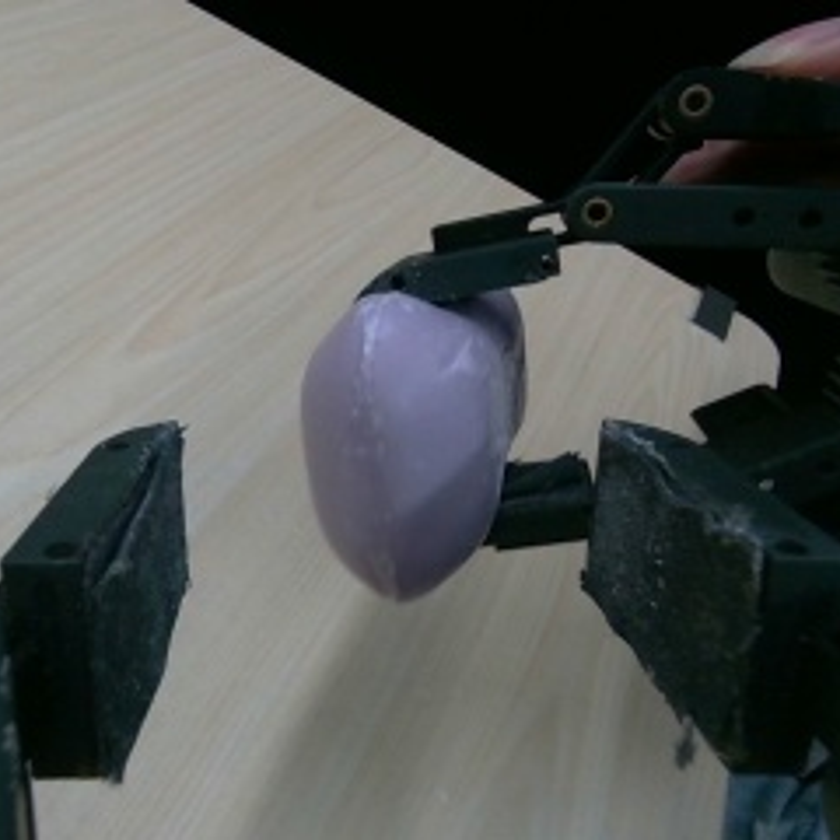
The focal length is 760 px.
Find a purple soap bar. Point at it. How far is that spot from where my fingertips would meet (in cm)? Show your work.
Where the fingertips would meet: pixel (397, 470), depth ≈ 11.4 cm
Purple soap bar: pixel (411, 383), depth ≈ 12.4 cm
Forward = object depth − fingertip depth = 12.4 − 11.4 = 1.0 cm
Right of the fingertips ≈ 0.3 cm
Down from the fingertips ≈ -1.4 cm
Distance = √(forward² + right² + down²) = √(1.0² + 0.3² + (-1.4)²) = 1.7 cm
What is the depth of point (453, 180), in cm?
46.5
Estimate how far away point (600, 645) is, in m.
0.270
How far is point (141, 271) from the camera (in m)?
0.329
